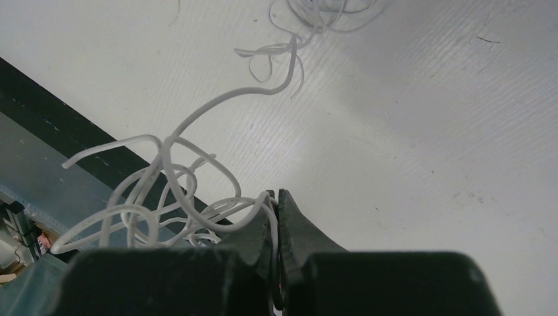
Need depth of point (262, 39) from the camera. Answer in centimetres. 23.2
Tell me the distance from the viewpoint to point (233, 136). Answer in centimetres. 30.8
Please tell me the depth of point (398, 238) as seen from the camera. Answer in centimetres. 31.0
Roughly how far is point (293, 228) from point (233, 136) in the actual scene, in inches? 9.0
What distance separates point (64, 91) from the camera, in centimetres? 37.0
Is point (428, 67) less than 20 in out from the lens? yep
